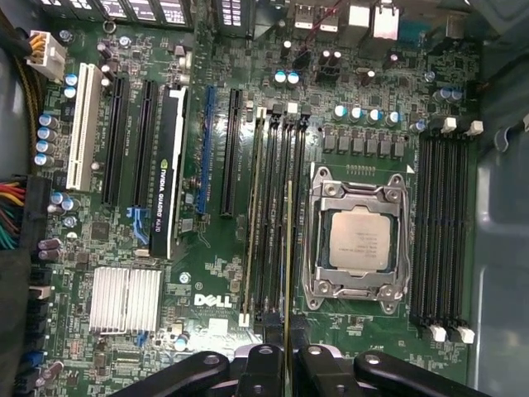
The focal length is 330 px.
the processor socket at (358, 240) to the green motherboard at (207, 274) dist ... 11.0 cm
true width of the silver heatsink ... 4.4 cm
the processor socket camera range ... 23.3 cm
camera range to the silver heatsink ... 21.9 cm
